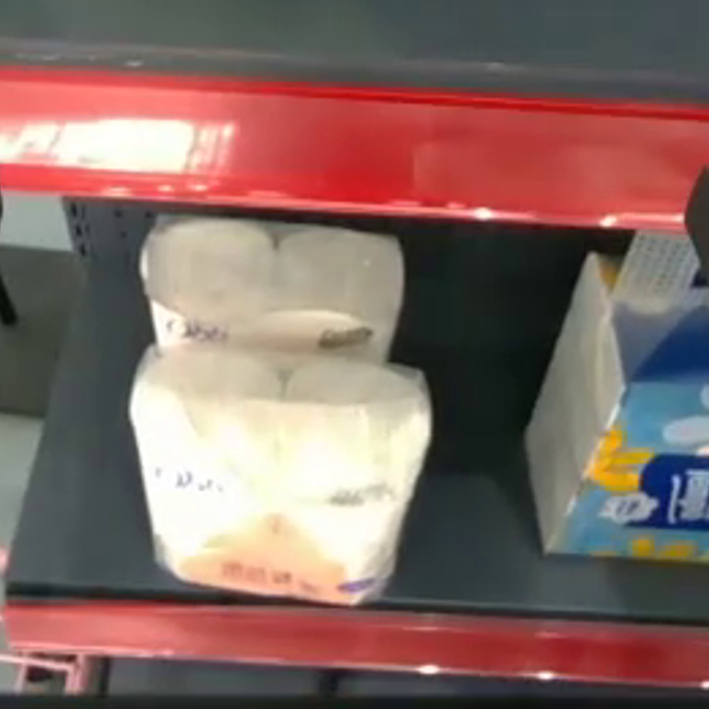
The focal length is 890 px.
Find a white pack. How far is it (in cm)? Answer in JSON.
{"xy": [279, 434], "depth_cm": 47.7}
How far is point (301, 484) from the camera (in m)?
0.471
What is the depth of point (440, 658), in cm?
57.9
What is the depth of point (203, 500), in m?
0.486
